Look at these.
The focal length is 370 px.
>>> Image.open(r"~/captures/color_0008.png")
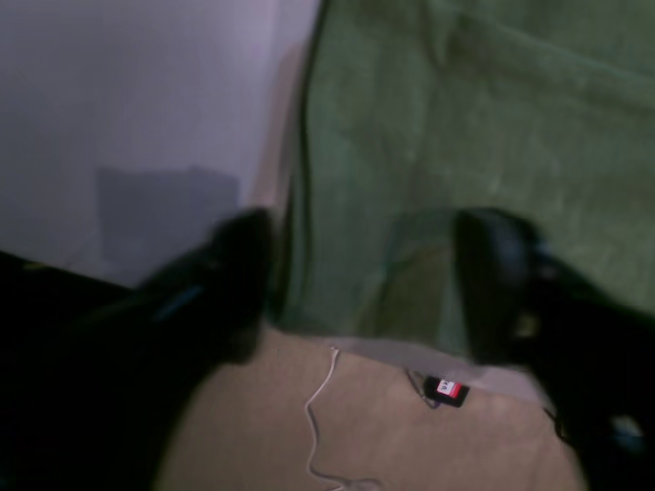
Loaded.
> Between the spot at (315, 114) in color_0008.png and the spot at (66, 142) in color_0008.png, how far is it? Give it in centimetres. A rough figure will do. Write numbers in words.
nine centimetres
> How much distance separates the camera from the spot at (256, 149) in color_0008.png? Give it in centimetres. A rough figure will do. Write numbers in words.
thirteen centimetres
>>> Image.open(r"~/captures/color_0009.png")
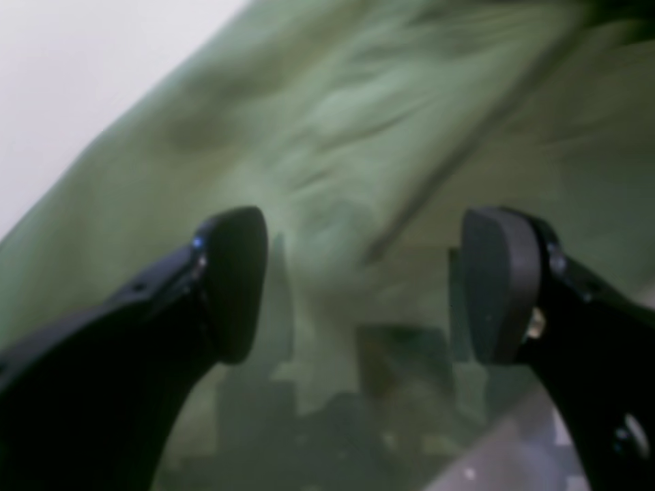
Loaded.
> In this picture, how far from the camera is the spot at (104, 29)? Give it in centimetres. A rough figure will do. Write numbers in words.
eighteen centimetres
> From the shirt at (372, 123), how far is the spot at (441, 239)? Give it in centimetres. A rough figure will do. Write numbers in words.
six centimetres
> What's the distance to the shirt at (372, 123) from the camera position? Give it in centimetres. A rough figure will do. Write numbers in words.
sixteen centimetres
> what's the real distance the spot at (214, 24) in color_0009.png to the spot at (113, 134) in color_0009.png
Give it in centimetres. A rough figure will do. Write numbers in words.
six centimetres
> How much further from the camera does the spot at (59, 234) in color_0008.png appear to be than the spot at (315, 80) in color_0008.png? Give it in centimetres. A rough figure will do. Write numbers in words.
three centimetres
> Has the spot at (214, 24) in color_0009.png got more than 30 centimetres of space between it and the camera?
nope
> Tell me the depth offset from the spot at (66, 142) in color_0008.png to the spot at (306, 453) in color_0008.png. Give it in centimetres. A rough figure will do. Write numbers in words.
ninety-three centimetres
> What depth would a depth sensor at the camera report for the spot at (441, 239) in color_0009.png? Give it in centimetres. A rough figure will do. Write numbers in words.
fifteen centimetres
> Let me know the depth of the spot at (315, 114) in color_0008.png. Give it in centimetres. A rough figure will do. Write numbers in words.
eleven centimetres
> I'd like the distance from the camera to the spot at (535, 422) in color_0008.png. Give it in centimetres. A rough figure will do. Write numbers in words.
ninety-five centimetres
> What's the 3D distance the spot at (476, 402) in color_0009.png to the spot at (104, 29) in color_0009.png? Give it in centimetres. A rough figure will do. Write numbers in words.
twenty-two centimetres
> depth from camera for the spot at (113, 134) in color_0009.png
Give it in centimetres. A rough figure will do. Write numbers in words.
seventeen centimetres
